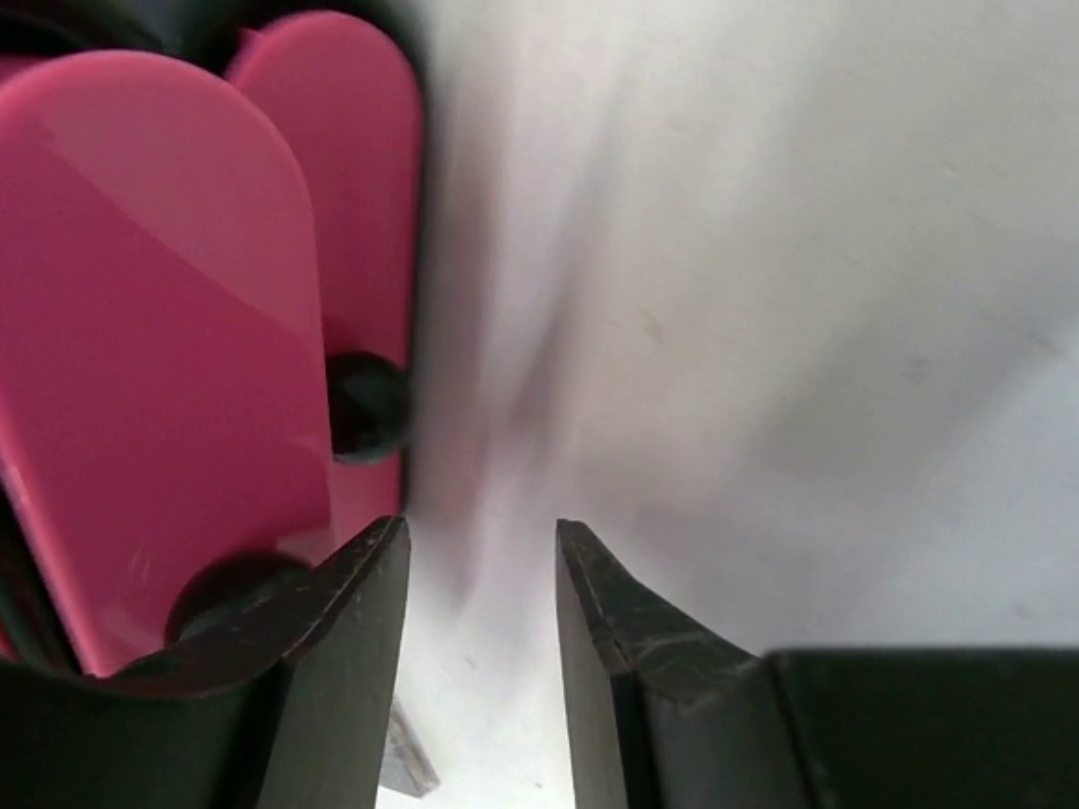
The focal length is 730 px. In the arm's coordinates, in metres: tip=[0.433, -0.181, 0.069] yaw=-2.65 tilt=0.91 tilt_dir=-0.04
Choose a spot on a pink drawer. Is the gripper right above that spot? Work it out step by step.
Pink drawer: at (127, 356)
Where the gripper would land: (635, 460)
Error right in the picture ≈ -0.027 m
Error up in the picture ≈ 0.044 m
Picture right, in the arm's axes = (cos(yaw), sin(yaw)) = (cos(-2.65), sin(-2.65)) = (-0.882, -0.472)
Picture up, in the arm's axes = (-sin(yaw), cos(yaw)) = (0.472, -0.882)
Move = error right × picture right + error up × picture up = -0.027 × (-0.882, -0.472) + 0.044 × (0.472, -0.882) = (0.045, -0.026) m
Goal = tip + move = (0.433, -0.181) + (0.045, -0.026) = (0.478, -0.207) m
Distance to move = √(0.045² + (-0.026)²) = 0.052 m
Lined up (within 0.02 m)? 0.052 ≥ 0.02, so no
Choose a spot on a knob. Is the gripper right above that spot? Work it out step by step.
Knob: at (365, 398)
Where the gripper would land: (635, 460)
Error right in the picture ≈ -0.052 m
Error up in the picture ≈ 0.012 m
Picture right, in the arm's axes = (cos(yaw), sin(yaw)) = (cos(-2.65), sin(-2.65)) = (-0.882, -0.472)
Picture up, in the arm's axes = (-sin(yaw), cos(yaw)) = (0.472, -0.882)
Move = error right × picture right + error up × picture up = -0.052 × (-0.882, -0.472) + 0.012 × (0.472, -0.882) = (0.052, 0.014) m
Goal = tip + move = (0.433, -0.181) + (0.052, 0.014) = (0.485, -0.167) m
Distance to move = √(0.052² + 0.014²) = 0.054 m
Lined up (within 0.02 m)? 0.054 ≥ 0.02, so no
